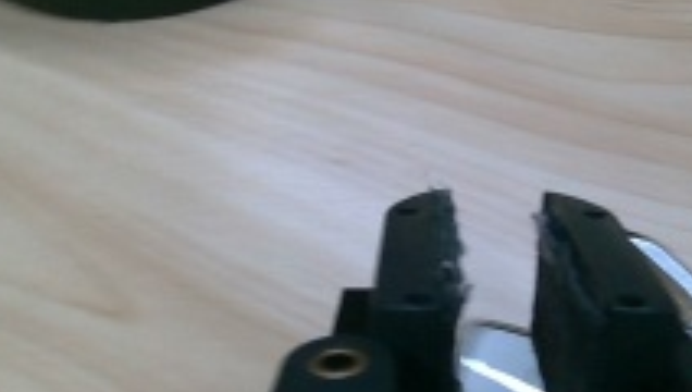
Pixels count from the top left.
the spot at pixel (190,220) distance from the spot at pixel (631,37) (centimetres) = 13
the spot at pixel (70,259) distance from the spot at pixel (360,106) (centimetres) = 8
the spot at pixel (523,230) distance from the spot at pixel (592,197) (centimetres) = 2
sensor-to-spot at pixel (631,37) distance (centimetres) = 19
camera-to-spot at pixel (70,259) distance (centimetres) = 17
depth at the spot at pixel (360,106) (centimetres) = 19
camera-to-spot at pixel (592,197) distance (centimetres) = 16
